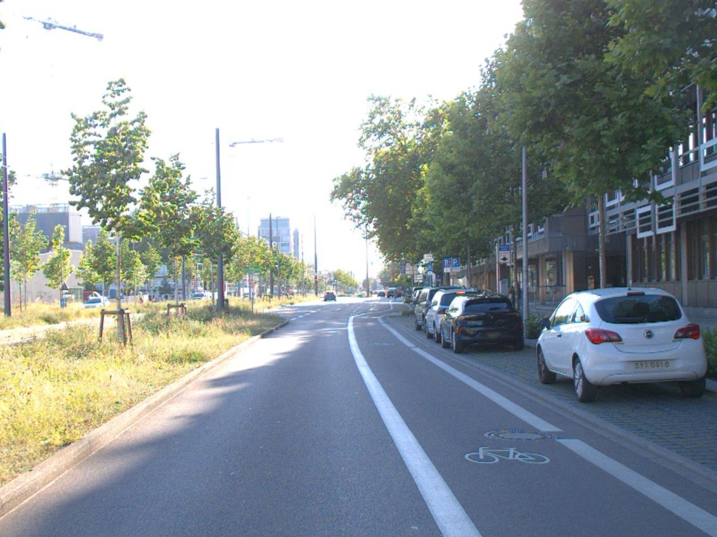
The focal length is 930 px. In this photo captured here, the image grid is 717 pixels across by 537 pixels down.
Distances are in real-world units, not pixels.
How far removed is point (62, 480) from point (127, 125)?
14.9m

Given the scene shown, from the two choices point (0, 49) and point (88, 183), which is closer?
point (0, 49)

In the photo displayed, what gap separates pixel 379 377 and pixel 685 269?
70.4ft

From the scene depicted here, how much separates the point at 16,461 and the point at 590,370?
7.63 m

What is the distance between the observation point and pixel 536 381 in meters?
15.9

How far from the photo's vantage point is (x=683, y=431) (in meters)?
10.3

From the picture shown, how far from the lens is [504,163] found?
3013cm

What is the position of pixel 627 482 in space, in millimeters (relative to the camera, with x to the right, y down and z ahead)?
(2254, 1708, 7838)

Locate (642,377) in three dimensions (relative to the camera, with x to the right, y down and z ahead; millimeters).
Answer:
(3748, 1369, 12388)

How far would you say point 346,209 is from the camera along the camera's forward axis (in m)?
79.6

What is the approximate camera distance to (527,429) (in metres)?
10.8

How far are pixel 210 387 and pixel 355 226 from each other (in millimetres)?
64283

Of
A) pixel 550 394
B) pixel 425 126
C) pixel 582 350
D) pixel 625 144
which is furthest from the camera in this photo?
pixel 425 126

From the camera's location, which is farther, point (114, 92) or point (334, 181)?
point (334, 181)

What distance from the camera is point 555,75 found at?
20.9 meters

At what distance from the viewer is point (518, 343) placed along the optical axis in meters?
23.8

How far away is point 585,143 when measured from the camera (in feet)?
70.0

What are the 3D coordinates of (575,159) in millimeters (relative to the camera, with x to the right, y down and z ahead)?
(4769, -2288, 20701)

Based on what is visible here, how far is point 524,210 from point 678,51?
16.3 metres

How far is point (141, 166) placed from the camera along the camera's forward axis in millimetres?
21414

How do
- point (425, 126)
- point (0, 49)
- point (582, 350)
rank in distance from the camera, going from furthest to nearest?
point (425, 126)
point (582, 350)
point (0, 49)

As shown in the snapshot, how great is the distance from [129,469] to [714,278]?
28.6m

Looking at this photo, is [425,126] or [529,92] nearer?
[529,92]
